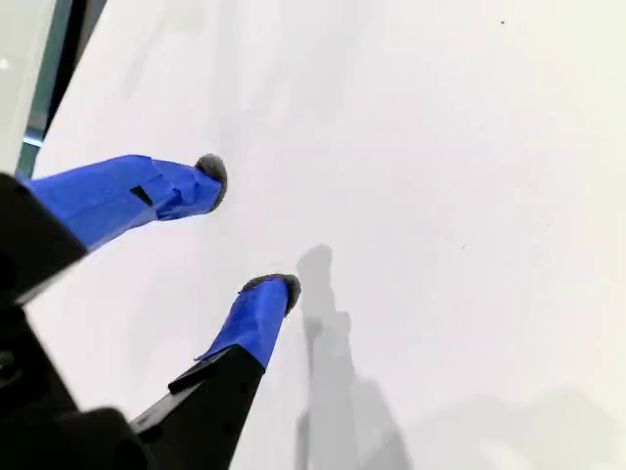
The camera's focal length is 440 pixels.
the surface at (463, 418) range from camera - 11 centimetres
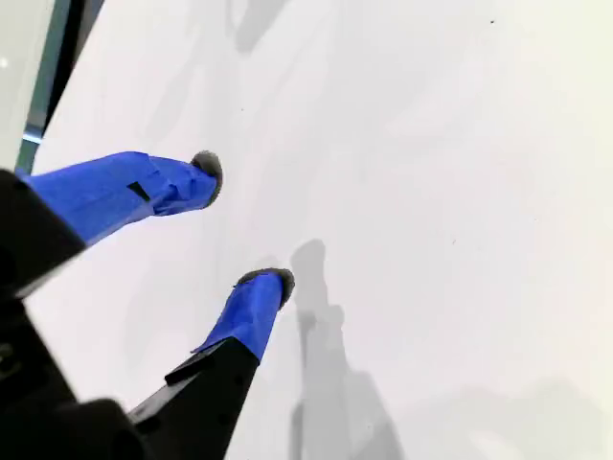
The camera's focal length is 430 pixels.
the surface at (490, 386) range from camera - 10 centimetres
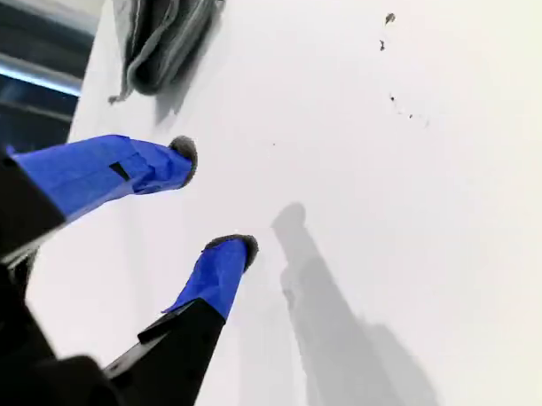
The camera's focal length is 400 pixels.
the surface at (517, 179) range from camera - 9 centimetres
